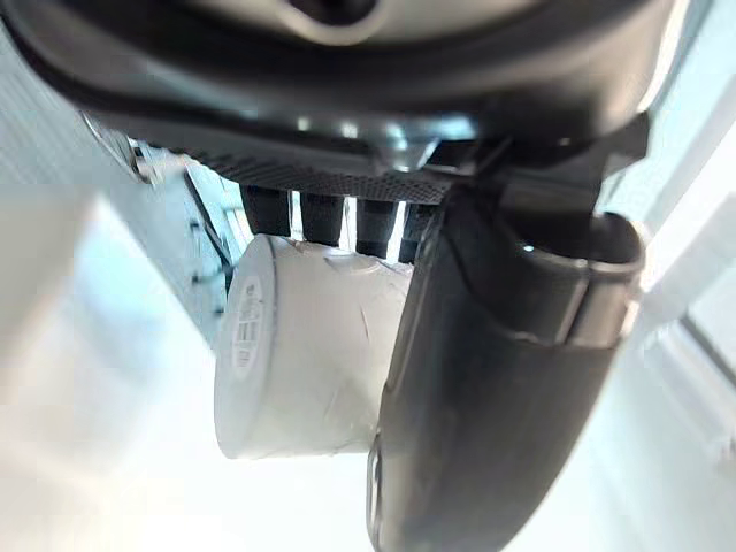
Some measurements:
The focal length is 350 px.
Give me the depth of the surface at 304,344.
93 mm.
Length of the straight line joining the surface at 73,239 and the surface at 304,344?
84 mm.
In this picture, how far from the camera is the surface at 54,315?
105 mm.
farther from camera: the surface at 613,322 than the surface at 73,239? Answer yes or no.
No.
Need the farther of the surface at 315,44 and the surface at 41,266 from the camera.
The surface at 41,266.
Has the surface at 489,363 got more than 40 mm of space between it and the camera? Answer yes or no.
Yes.
